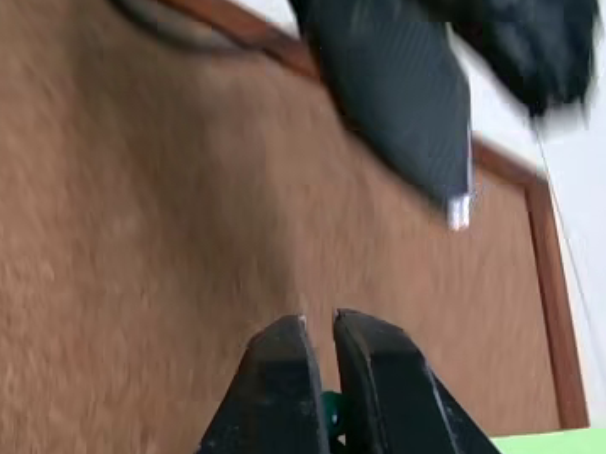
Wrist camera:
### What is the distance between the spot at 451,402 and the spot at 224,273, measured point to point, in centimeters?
13.9 cm

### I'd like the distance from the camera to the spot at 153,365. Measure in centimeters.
18.0 cm

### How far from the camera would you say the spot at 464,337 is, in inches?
10.7 in

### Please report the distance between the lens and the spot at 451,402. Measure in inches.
3.0 in

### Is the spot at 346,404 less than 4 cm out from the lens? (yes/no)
no

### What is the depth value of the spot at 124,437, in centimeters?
16.7 cm

